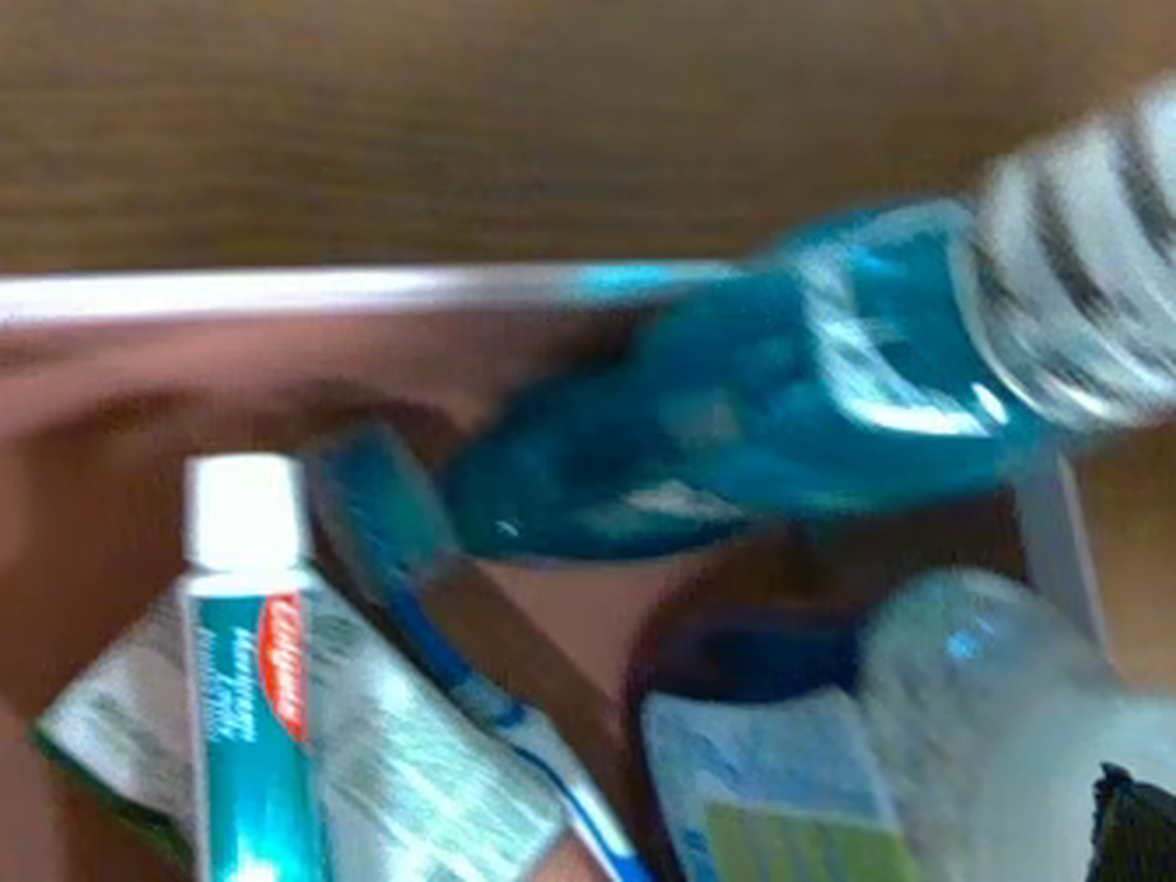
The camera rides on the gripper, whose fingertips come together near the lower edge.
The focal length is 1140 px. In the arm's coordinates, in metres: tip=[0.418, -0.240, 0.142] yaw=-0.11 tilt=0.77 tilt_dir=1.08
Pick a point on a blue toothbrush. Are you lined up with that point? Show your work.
Blue toothbrush: at (386, 523)
Spot straight below the gripper: (338, 796)
Offset right in the picture ~ 0.015 m
Offset up in the picture ~ 0.053 m
Picture right, in the arm's axes = (cos(yaw), sin(yaw)) = (cos(-0.11), sin(-0.11)) = (0.994, -0.110)
Picture up, in the arm's axes = (-sin(yaw), cos(yaw)) = (0.110, 0.994)
Move = offset right * picture right + offset up * picture up = 0.015 * (0.994, -0.110) + 0.053 * (0.110, 0.994) = (0.021, 0.051) m
New position = tip + move = (0.418, -0.240) + (0.021, 0.051) = (0.439, -0.189) m
Distance to move = sqrt(0.021**2 + 0.051**2) = 0.055 m
Lined up (within 0.02 m)? 0.055 >= 0.02, so no
